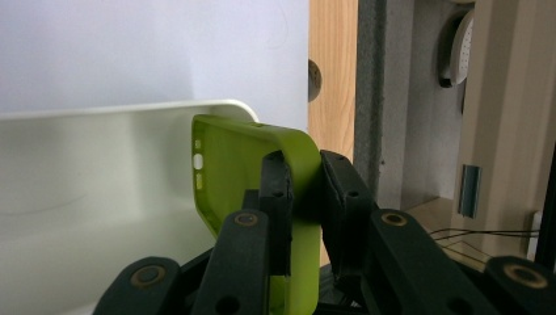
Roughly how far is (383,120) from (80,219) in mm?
1371

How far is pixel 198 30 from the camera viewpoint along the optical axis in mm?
234

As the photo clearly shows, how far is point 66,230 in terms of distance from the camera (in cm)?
20.2

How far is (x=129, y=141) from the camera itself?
0.216 meters

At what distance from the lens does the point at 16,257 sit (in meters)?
0.187

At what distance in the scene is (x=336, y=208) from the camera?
0.078 metres

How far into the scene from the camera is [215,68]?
0.810ft

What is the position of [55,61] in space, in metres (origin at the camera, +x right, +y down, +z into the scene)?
(-0.146, -0.063, 0.186)

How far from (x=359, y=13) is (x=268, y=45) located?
1120 mm

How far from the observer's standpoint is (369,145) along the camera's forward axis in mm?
1355

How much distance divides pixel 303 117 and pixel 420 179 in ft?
5.136

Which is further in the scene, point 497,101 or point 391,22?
point 391,22

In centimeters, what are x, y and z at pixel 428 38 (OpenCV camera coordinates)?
(79.5, -62.4, 149.3)

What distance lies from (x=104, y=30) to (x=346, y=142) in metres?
0.292

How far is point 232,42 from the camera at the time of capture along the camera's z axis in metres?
0.252

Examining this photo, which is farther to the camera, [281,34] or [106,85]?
[281,34]

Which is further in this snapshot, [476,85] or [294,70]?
[476,85]

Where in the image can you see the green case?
[230,171]
